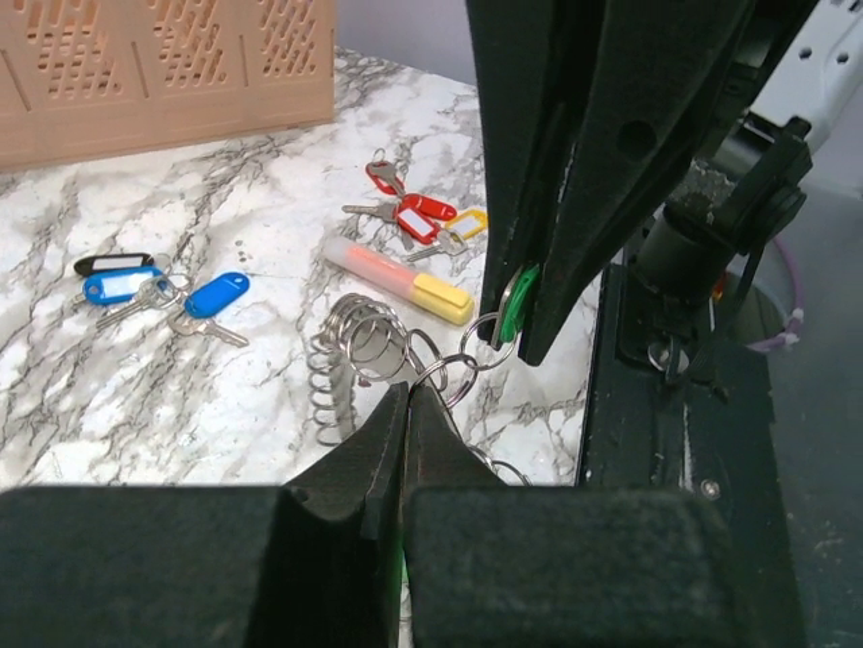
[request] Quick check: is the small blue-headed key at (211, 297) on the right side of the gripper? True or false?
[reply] False
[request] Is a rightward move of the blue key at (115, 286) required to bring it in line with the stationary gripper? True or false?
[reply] True
